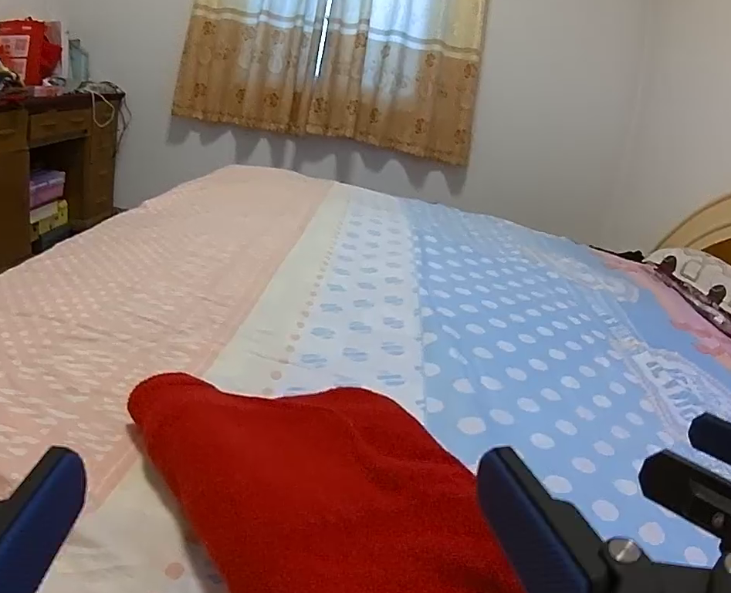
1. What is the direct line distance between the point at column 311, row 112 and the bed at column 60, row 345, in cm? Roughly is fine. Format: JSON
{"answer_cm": 204}
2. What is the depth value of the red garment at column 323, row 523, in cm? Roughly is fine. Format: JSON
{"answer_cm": 21}
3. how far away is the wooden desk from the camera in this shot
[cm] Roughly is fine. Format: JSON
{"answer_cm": 135}
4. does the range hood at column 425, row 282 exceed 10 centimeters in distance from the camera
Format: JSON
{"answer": null}
